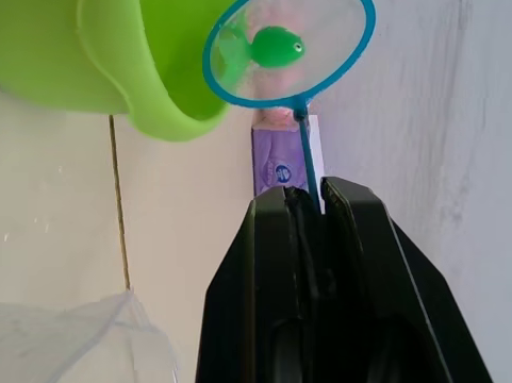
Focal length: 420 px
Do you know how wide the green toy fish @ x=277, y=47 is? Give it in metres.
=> around 0.019 metres
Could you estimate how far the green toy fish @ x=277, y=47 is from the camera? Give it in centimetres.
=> around 16.1 centimetres
